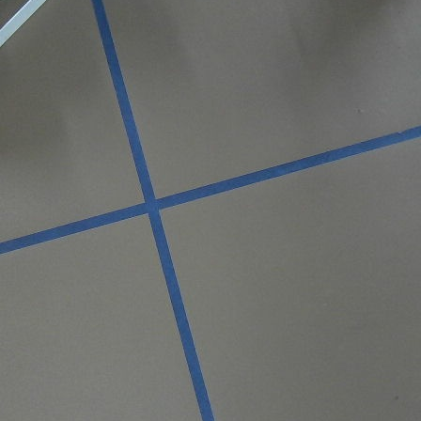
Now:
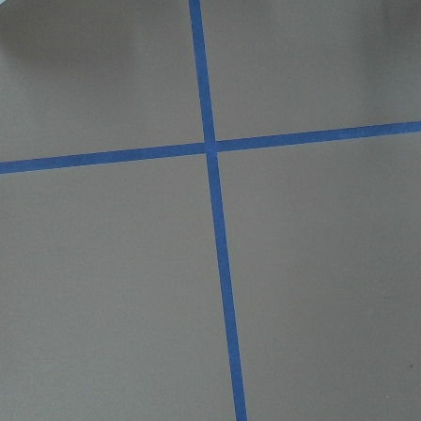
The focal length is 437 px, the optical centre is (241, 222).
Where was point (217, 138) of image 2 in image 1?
[157, 196]
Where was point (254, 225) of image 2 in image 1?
[206, 275]
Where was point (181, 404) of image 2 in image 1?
out of view
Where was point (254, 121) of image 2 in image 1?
[190, 174]
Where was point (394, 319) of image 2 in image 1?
[369, 350]
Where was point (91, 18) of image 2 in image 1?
[22, 106]
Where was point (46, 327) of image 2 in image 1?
[15, 413]
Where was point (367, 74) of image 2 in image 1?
[294, 108]
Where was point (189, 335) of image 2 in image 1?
[158, 401]
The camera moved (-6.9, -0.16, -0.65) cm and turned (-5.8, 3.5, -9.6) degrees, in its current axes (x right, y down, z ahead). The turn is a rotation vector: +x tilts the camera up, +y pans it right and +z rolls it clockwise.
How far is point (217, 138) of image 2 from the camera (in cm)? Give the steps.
Same point in image 1: (157, 196)
Lens distortion: small
Without the rotation = (157, 196) rotated by (5.8, -3.5, 9.6) degrees = (137, 134)
Shift in x = 137 - 217 = -80 px
Pixels from centre = 137 - 241 = -104 px
Depth = (focal length * move right - pixels from centre * move ahead) / shift = (437 * (-6.9) - (-104) * (-0.65)) / (-80) = (-3015.3 - 67.6) / (-80) = -3082.9 / (-80) = 38.5 cm
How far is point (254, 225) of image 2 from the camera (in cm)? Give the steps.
Same point in image 1: (206, 275)
Lens distortion: small
Without the rotation = (206, 275) rotated by (5.8, -3.5, 9.6) degrees = (175, 222)
Shift in x = 175 - 254 = -79 px
Pixels from centre = 175 - 241 = -66 px
Depth = (focal length * move right - pixels from centre * move ahead) / shift = (437 * (-6.9) - (-66) * (-0.65)) / (-79) = (-3015.3 - 42.9) / (-79) = -3058.2 / (-79) = 38.7 cm
